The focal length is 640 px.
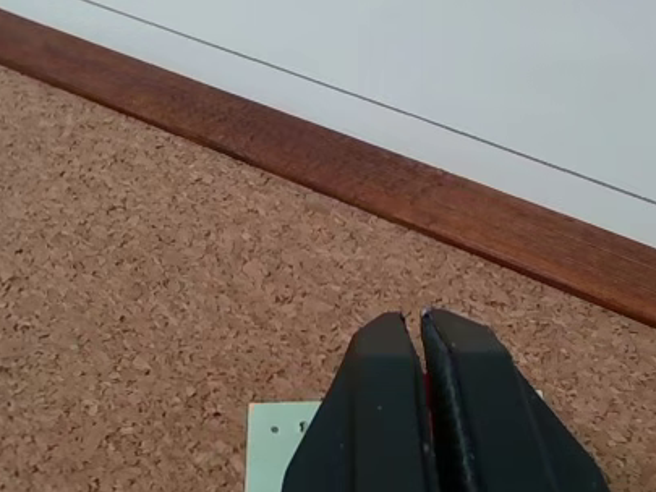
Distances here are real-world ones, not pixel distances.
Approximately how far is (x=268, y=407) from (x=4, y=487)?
0.04 metres

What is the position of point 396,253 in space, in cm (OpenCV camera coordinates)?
(1.4, 0.2, 12.8)

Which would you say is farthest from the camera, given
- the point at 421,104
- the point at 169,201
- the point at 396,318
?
the point at 421,104

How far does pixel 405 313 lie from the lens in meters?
0.12

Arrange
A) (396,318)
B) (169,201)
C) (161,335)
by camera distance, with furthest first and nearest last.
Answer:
(169,201) → (161,335) → (396,318)

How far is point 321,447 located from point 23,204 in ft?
0.33

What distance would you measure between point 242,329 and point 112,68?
88 mm

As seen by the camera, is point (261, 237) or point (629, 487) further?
point (261, 237)

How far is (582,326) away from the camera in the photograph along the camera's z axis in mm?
116

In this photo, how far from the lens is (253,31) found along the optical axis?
202 millimetres

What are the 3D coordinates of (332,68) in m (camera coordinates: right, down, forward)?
(0.002, -0.052, 0.189)

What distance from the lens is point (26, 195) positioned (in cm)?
14.0

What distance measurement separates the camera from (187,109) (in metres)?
0.16

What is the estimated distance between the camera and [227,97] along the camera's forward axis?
6.21 inches

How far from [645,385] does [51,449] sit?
10.1 centimetres

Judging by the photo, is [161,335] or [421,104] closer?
[161,335]

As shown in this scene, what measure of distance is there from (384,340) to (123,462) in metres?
0.05

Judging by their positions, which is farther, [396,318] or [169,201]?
[169,201]

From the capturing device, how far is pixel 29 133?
0.504 feet

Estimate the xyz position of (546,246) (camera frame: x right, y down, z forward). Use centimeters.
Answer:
(4.4, 0.0, 12.6)

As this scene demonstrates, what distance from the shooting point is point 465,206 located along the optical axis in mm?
134

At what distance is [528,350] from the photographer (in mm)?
113

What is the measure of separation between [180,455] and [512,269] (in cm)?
7.1
